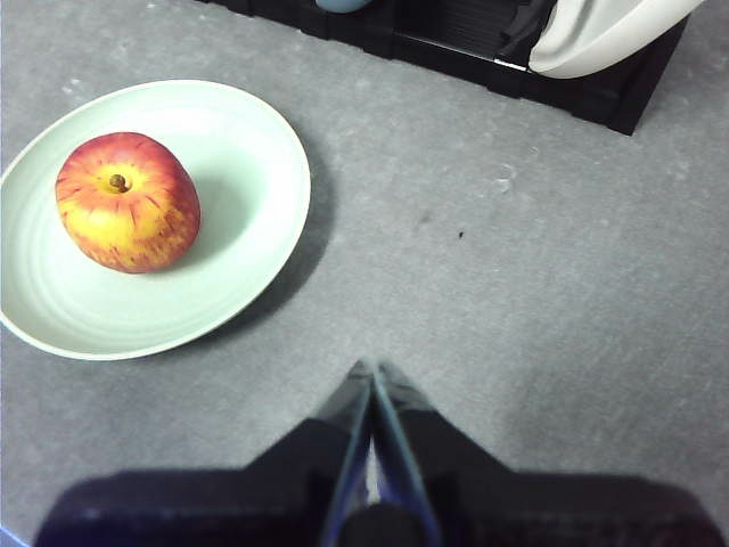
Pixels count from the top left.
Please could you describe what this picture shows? A robot's gripper is above a grey surface, with an apple on a pale green plate to the left and a black rack holding dishware along the top edge.
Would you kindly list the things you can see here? I can see an apple, a pale green plate, a black rack holding a white item and part of a blue item, and a dark gripper.
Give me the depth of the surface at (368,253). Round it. About 31 cm
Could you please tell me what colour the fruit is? Red and yellow
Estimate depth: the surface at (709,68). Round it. About 36 cm
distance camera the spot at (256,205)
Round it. About 33 cm
